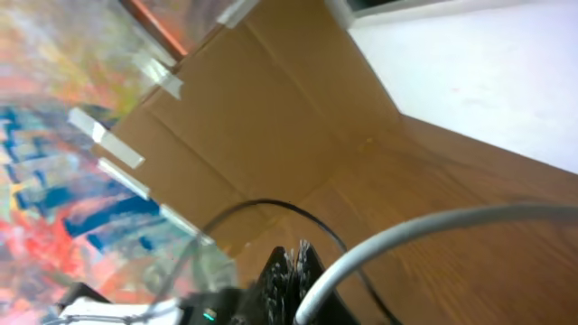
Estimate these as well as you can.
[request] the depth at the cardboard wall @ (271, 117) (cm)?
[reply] 93.1 centimeters
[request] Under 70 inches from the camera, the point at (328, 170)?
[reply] yes
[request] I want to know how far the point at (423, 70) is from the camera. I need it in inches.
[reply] 28.2 inches
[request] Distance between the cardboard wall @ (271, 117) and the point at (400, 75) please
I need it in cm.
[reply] 40.0 centimeters
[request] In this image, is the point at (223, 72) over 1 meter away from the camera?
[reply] no
